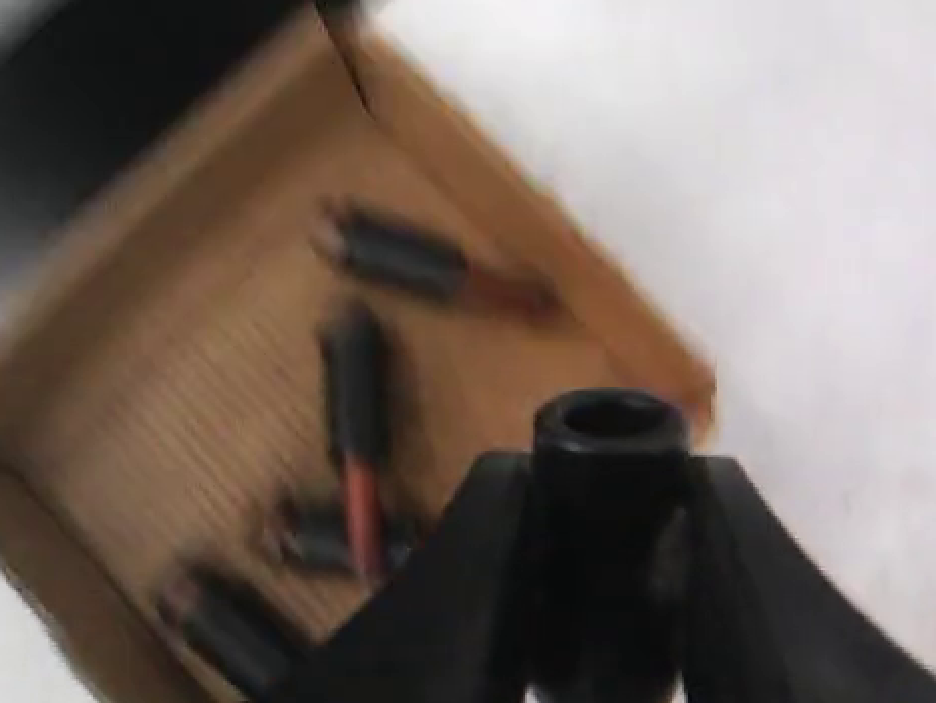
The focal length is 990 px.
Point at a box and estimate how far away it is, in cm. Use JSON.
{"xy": [131, 422], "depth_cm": 29.5}
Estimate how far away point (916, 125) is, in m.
0.326
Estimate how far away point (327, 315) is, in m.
0.303
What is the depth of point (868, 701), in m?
0.069
